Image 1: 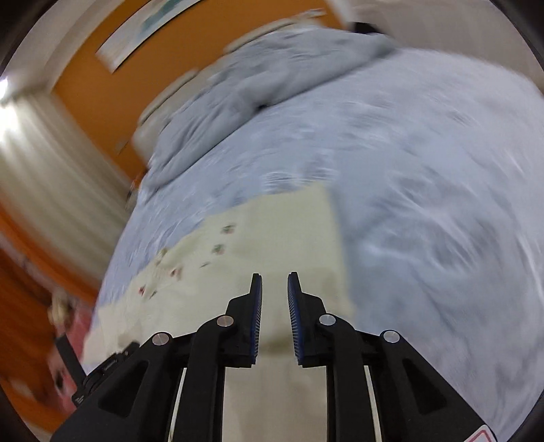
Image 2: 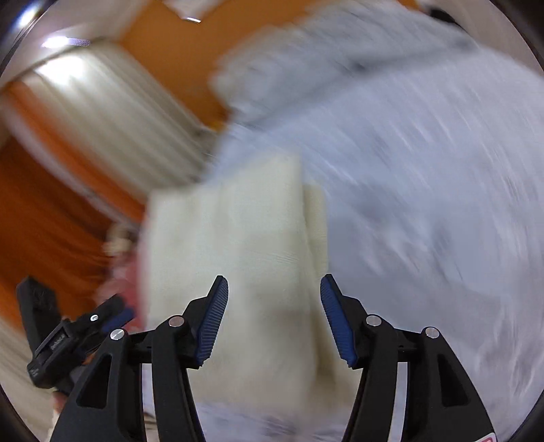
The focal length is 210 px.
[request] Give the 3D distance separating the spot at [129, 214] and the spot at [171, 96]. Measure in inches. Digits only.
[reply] 58.1
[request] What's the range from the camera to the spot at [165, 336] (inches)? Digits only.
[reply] 2.6
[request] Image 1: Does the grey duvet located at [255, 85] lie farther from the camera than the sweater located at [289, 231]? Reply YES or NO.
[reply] YES.
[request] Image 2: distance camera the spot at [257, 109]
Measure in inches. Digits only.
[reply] 37.0
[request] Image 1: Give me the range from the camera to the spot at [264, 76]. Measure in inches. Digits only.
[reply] 27.5
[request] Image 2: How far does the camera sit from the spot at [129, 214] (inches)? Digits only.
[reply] 46.1
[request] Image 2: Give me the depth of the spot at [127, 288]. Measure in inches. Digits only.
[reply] 43.4
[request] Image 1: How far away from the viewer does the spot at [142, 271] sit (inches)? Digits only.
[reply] 16.0
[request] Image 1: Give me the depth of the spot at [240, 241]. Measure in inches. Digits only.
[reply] 11.4
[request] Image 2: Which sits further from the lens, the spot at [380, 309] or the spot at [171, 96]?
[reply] spot at [171, 96]
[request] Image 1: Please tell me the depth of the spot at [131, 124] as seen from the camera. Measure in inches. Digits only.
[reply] 59.0
